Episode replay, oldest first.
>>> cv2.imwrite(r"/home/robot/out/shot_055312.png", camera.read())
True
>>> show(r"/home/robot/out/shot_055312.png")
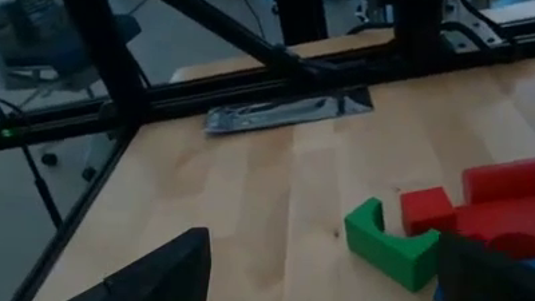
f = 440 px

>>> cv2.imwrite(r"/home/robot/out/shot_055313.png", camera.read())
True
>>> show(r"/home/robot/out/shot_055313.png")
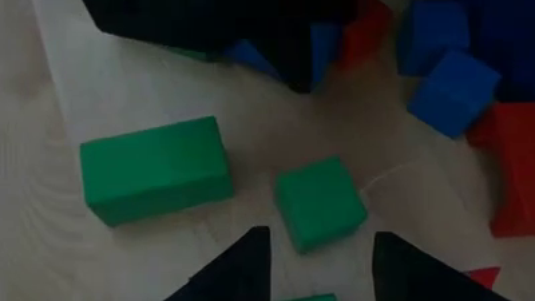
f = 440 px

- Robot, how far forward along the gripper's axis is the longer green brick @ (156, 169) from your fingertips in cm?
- 8 centimetres
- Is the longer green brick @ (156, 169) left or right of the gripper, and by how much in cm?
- 6 centimetres to the left
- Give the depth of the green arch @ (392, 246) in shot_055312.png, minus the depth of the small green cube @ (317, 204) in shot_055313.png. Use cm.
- 8 centimetres
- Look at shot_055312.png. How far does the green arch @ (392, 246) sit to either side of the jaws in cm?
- 6 centimetres to the right
